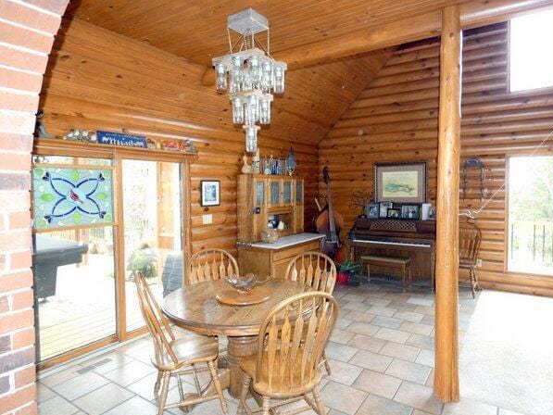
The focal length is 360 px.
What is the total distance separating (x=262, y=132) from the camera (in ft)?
17.5

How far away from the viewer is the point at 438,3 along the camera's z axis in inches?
103

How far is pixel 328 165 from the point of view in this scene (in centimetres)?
663

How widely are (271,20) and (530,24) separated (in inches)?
169

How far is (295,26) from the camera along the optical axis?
3035 millimetres

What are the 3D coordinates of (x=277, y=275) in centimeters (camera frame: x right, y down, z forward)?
(1, 90, 467)

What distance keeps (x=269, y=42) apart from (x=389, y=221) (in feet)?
11.1

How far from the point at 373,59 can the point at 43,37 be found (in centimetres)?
513

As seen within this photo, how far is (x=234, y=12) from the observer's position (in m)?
2.73

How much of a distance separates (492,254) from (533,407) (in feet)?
10.7

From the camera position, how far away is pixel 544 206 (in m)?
5.02

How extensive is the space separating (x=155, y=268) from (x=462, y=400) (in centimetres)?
361

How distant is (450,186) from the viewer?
2.55 m

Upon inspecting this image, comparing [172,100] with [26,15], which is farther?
[172,100]

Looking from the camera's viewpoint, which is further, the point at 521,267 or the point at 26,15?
the point at 521,267

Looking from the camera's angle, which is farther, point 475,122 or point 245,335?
point 475,122

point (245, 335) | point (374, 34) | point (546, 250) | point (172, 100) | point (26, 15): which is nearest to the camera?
point (26, 15)

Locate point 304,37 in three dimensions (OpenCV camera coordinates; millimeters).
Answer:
(257, -1570, 3274)

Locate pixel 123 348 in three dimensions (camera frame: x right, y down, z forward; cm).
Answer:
(-148, 137, 347)

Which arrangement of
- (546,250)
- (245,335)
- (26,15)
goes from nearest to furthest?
(26,15)
(245,335)
(546,250)

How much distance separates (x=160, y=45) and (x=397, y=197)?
13.9 ft

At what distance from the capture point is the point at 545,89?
4772 mm

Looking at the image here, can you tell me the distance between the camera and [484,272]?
5.34 metres
